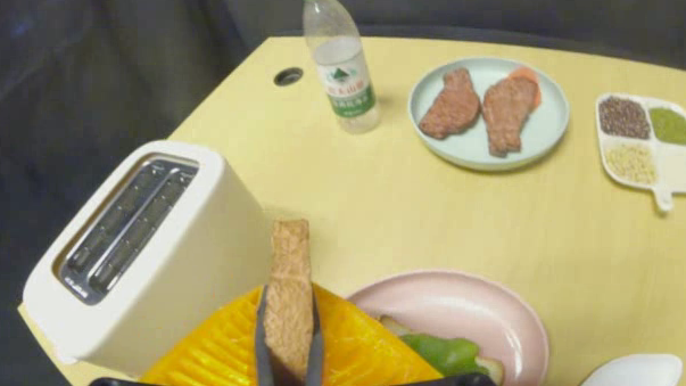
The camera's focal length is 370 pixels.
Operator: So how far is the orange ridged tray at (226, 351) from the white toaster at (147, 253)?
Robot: around 15.7 centimeters
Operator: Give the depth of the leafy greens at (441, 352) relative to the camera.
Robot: around 25.1 centimeters
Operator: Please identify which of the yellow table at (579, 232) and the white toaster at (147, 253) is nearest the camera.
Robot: the white toaster
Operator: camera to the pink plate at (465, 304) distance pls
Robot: around 29.8 centimeters
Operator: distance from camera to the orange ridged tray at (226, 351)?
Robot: around 9.2 centimeters
